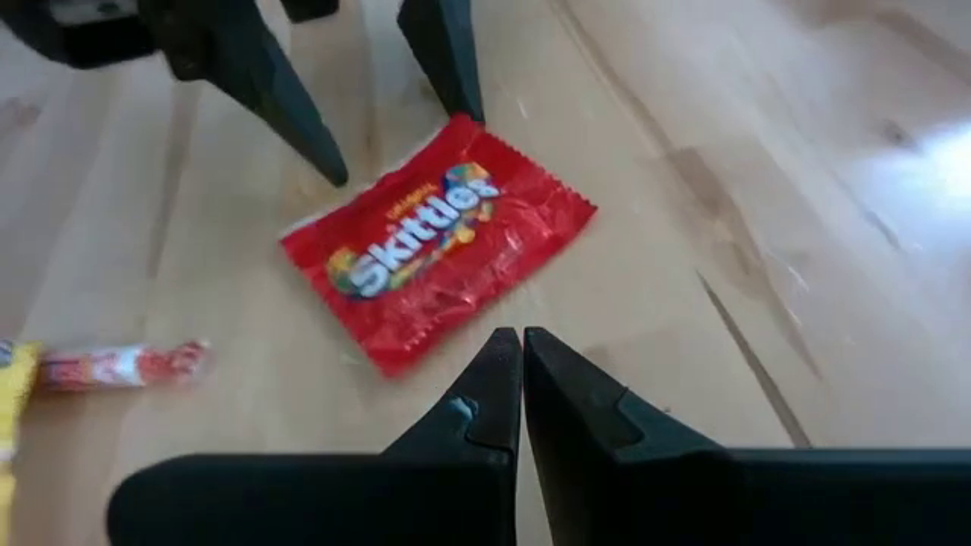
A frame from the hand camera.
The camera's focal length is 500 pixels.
The distance between the camera and the red packet near (410, 258) comes out to 15.7cm.
The distance between the camera and the yellow packet near (25, 366) comes out to 14.0cm.
The Euclidean distance from the red packet near (410, 258) to the yellow packet near (25, 366) measures 11.4cm.
